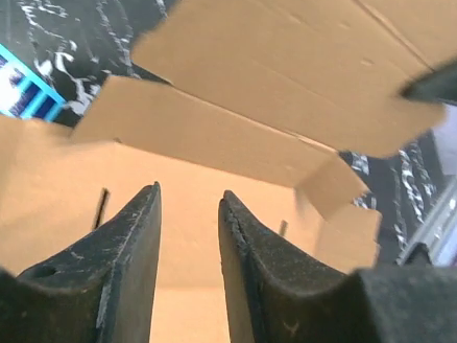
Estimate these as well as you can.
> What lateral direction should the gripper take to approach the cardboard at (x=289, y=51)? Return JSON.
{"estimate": "right"}
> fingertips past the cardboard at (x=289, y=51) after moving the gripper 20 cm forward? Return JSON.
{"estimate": true}
